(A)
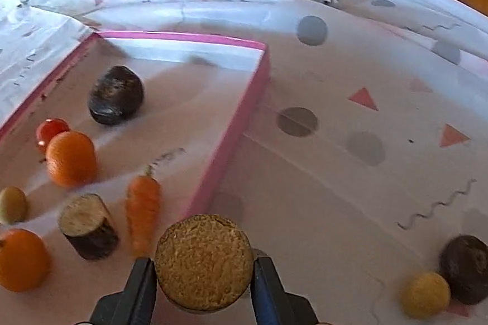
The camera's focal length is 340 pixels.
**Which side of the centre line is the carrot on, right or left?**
left

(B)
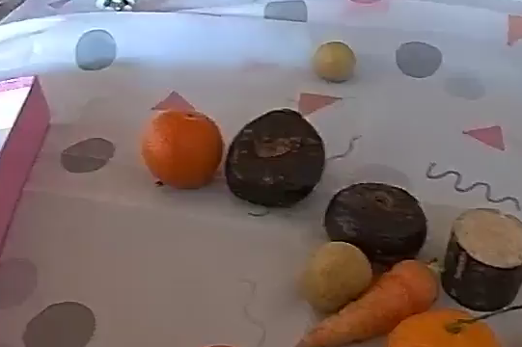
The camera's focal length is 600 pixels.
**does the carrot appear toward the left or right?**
right

